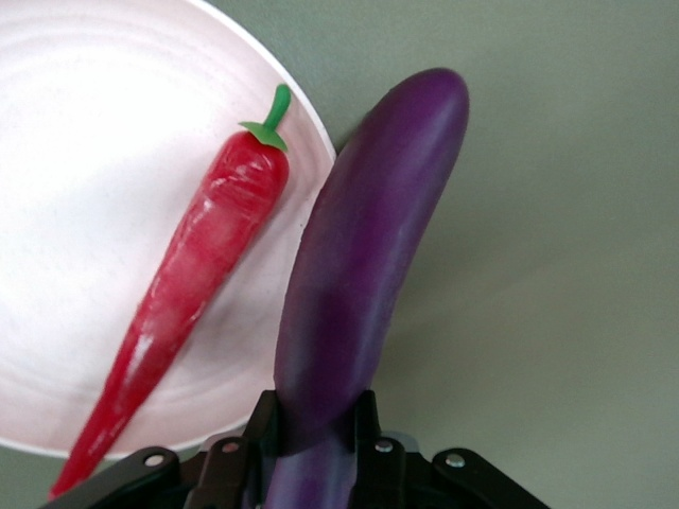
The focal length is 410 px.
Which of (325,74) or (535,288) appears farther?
(535,288)

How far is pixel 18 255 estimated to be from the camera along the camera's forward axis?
169 millimetres

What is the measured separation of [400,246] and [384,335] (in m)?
0.032

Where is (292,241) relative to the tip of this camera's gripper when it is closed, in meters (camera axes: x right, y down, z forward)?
(-0.012, -0.070, 0.021)

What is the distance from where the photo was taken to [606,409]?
257mm

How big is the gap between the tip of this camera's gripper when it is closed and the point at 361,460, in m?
0.056

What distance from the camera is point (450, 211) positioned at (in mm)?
203

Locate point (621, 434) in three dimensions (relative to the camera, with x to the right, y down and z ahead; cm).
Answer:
(18.1, 11.4, 26.6)

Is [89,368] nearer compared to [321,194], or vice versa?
[321,194]

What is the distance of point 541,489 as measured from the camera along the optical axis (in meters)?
0.267

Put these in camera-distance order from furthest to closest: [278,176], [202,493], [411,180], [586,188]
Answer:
[586,188]
[278,176]
[411,180]
[202,493]

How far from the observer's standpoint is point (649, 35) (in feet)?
0.640

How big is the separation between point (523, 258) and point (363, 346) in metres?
0.124

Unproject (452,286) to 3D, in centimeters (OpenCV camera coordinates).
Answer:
(5.7, 1.4, 21.5)

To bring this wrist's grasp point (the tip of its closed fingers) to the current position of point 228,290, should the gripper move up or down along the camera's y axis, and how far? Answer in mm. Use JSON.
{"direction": "up", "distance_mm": 48}

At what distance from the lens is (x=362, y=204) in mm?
134

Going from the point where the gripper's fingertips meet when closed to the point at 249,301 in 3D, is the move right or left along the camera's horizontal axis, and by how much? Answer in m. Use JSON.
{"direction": "left", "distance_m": 0.033}

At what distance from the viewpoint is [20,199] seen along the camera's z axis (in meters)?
0.164

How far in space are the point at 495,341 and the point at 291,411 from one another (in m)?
0.135

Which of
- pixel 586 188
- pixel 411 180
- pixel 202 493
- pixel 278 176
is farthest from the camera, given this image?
pixel 586 188

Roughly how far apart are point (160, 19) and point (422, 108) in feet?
0.329

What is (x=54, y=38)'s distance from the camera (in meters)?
0.148

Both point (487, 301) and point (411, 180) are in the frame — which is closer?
point (411, 180)

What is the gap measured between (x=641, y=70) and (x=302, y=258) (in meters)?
0.192

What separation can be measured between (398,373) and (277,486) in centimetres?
9.7

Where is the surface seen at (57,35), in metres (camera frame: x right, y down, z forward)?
(-0.104, -0.081, 0.148)

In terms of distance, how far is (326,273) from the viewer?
13.5 cm
